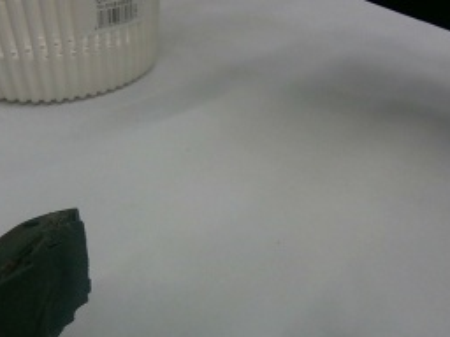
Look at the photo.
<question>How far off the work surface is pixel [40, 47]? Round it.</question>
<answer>4 centimeters.</answer>
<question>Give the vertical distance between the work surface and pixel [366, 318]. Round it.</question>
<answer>0 centimeters.</answer>
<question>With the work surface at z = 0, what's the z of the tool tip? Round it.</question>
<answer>6 centimeters.</answer>
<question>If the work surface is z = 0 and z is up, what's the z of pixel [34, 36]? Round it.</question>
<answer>4 centimeters.</answer>
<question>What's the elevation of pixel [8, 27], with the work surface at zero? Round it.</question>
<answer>5 centimeters.</answer>
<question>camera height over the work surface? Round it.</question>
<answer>14 centimeters.</answer>
